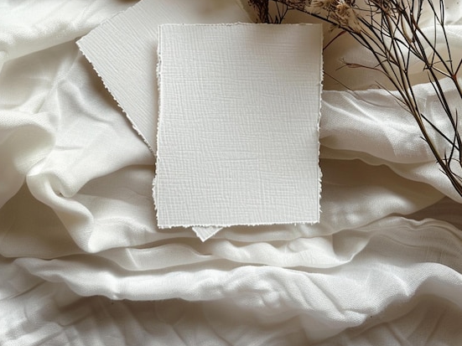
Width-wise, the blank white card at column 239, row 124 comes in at 11cm.
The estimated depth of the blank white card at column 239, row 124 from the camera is 62cm.
